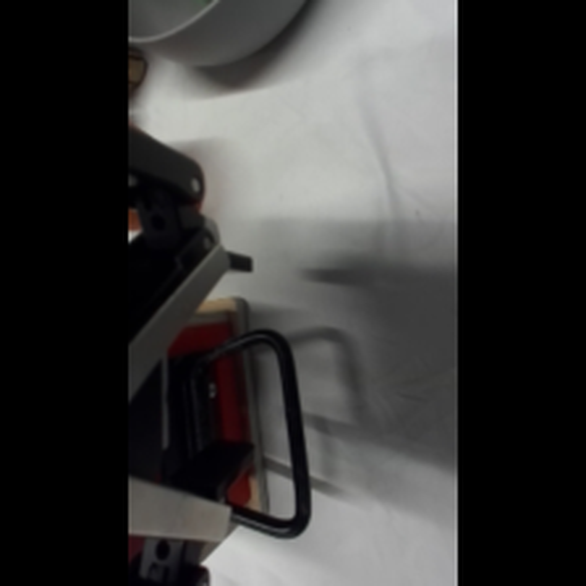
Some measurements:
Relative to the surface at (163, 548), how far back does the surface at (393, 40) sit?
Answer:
73 millimeters
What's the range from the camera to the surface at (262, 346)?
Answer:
220 millimeters
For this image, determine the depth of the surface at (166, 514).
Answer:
79 millimeters
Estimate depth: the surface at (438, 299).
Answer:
167 millimeters
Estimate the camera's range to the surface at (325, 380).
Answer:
198 millimeters
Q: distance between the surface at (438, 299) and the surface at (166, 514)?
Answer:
150 millimeters
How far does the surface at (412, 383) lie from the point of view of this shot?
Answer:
174 millimeters
